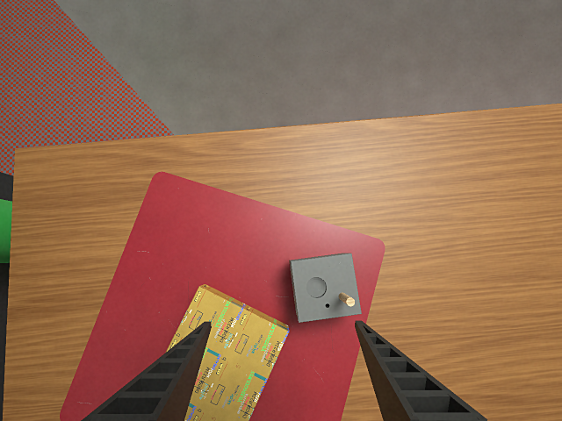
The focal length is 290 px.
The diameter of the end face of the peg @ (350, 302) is 0.8 centimetres.
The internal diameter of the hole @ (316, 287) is 2.2 centimetres.
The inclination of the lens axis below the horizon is 82 deg.
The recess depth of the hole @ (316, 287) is 0.5 centimetres.
